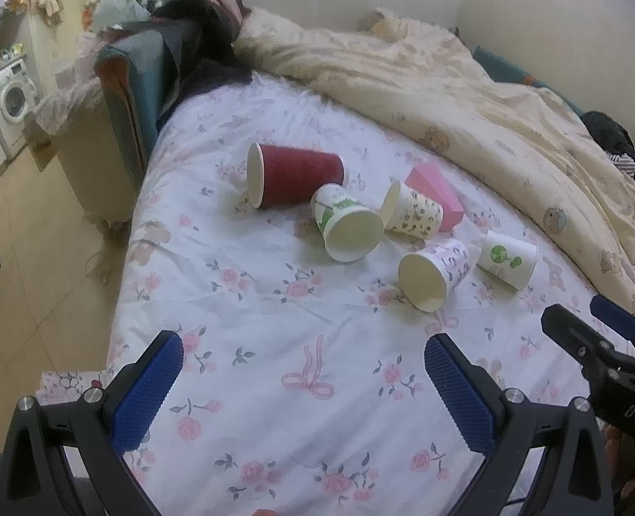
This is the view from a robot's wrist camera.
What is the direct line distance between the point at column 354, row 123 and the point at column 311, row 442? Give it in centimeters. 58.4 centimeters
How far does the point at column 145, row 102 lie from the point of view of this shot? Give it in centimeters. 37.0 centimeters
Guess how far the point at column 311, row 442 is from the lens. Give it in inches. 8.0 inches
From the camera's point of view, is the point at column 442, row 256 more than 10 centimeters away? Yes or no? yes
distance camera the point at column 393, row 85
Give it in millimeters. 589 millimeters
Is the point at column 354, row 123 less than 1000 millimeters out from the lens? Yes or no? yes
